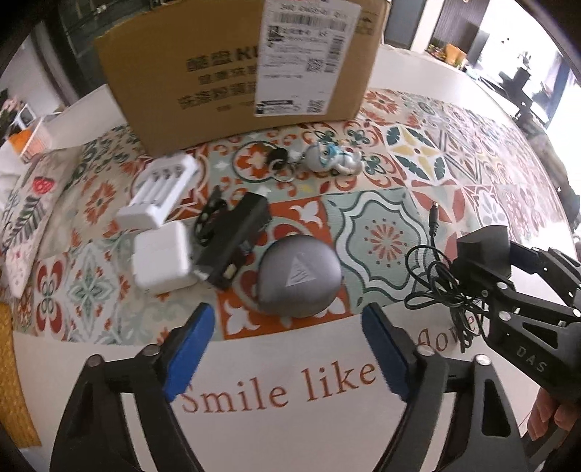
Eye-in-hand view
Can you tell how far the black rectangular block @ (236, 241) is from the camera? about 14.1 cm
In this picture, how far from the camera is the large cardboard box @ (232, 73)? about 13.5 cm
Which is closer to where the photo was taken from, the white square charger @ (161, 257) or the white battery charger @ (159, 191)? the white square charger
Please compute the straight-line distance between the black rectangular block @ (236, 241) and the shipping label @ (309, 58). about 16.2 cm
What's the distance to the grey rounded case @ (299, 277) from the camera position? about 13.3 cm
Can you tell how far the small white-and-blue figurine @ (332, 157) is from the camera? about 17.4 cm
